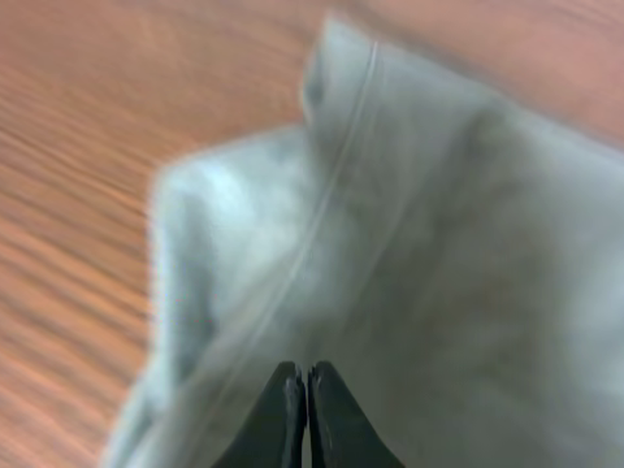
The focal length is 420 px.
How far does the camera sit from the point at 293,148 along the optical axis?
0.156 metres

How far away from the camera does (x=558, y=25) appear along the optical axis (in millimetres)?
202

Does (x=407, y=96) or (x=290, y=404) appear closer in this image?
(x=290, y=404)

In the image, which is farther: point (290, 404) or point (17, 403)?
point (17, 403)

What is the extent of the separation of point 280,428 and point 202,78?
0.527 ft

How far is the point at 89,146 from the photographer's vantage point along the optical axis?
171 millimetres

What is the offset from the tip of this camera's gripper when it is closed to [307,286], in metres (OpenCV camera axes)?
(0.001, -0.017, 0.044)

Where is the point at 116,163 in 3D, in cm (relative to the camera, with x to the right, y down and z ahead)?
(-7.9, -2.9, 16.8)

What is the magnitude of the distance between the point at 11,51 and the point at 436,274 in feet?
0.678

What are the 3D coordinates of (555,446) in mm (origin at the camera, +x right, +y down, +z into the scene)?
(72, 63, 125)

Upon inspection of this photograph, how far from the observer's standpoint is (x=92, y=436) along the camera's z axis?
134 mm

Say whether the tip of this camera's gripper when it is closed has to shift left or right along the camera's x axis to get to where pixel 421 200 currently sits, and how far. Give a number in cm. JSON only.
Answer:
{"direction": "right", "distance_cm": 4.1}

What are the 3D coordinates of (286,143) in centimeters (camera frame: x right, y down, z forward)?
(-0.9, -3.3, 15.7)

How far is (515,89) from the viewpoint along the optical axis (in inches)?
7.37

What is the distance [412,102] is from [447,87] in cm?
1.8

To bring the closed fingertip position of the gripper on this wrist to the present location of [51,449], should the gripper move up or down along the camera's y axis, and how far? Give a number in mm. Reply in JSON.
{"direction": "down", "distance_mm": 35}

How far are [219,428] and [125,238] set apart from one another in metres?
0.077

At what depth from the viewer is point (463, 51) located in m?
0.194

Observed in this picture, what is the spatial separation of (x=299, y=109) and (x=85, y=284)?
0.108m

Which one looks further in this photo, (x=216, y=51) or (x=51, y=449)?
(x=216, y=51)

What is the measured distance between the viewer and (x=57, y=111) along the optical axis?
0.577 feet

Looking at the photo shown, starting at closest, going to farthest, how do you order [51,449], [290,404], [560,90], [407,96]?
[290,404], [51,449], [407,96], [560,90]

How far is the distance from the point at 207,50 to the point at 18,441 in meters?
0.167

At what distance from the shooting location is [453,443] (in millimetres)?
124

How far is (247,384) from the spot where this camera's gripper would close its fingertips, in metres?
0.041

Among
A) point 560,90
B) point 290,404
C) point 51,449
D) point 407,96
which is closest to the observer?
point 290,404

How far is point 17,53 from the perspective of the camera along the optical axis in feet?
0.610
